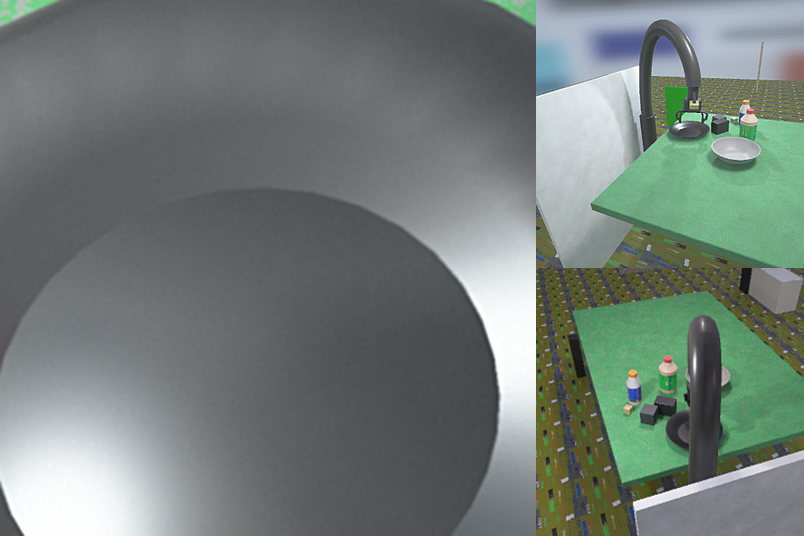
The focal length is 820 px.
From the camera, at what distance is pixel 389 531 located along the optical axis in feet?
0.64

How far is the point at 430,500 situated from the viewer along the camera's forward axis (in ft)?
0.63

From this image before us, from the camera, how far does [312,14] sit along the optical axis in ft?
0.45

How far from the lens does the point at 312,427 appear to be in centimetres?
18.2

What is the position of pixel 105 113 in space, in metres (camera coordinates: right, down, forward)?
(-0.029, -0.027, 0.144)

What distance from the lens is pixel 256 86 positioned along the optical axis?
5.77 inches

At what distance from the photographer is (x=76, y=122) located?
0.471ft

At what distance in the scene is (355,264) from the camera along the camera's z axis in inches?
6.73

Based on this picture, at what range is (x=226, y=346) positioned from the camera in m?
0.17

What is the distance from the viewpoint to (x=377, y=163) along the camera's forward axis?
160 mm
